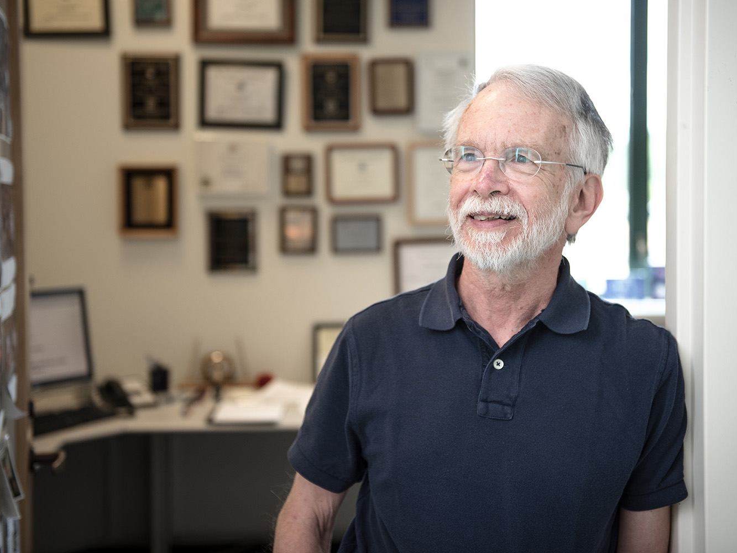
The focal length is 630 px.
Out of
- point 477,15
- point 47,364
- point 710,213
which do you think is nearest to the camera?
point 710,213

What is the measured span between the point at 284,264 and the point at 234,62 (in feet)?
3.15

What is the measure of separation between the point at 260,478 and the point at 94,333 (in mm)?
1048

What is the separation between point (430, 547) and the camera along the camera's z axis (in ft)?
3.62

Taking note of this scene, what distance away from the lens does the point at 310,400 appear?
129cm

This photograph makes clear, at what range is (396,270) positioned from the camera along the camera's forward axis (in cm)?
298

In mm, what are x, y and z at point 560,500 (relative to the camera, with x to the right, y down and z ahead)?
(327, 381, 1066)

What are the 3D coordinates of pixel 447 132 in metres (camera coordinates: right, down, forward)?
(0.17, -0.31, 1.33)

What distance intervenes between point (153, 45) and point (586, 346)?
8.33 feet

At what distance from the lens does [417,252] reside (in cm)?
297

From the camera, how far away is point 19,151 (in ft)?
5.09

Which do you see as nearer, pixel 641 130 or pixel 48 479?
pixel 48 479

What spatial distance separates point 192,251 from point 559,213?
2.13m

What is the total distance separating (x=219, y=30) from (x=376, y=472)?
238 cm

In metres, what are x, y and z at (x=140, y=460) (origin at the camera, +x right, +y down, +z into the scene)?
(-1.09, 0.88, 2.98)

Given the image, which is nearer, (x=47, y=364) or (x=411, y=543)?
(x=411, y=543)

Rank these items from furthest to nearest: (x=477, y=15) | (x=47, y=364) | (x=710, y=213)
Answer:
(x=477, y=15), (x=47, y=364), (x=710, y=213)

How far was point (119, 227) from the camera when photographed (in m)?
2.91

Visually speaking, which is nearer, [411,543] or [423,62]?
[411,543]

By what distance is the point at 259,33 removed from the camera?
9.42 feet

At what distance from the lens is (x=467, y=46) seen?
2922 millimetres

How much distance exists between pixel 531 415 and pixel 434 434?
17 cm

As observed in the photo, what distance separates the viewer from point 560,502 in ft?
3.50
